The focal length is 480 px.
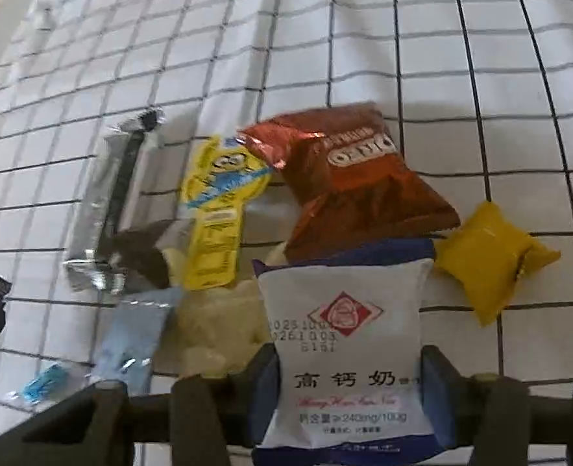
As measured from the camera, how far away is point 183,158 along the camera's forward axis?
1.034 feet

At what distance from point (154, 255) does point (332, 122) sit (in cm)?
11.3

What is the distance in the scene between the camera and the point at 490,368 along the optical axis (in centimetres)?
20.6

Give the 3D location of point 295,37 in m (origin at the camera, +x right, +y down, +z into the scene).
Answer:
(0.004, -0.142, 0.333)

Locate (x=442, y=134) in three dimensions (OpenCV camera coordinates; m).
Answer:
(0.090, -0.058, 0.266)

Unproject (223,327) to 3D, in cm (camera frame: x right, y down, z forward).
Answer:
(-2.9, 4.3, 21.6)

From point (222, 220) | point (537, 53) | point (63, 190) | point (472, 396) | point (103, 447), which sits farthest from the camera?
point (63, 190)

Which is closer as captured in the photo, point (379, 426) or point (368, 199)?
point (379, 426)

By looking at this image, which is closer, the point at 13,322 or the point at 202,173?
the point at 202,173

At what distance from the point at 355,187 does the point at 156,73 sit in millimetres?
231

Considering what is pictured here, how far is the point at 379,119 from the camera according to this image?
23.7 centimetres

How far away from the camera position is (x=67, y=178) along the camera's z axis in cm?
34.6

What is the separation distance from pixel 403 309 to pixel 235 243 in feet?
0.397

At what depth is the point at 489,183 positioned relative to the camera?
0.802 feet

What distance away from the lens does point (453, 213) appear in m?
0.230

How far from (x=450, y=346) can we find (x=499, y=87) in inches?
6.42

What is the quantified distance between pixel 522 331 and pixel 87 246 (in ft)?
0.819

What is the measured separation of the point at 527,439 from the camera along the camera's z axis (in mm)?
64

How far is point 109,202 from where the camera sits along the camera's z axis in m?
0.291

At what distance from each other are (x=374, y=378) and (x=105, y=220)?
8.37 inches

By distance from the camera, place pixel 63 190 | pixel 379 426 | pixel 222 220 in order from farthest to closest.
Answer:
pixel 63 190 > pixel 222 220 > pixel 379 426

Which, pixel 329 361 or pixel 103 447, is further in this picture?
pixel 329 361

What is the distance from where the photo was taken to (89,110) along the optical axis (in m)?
0.373
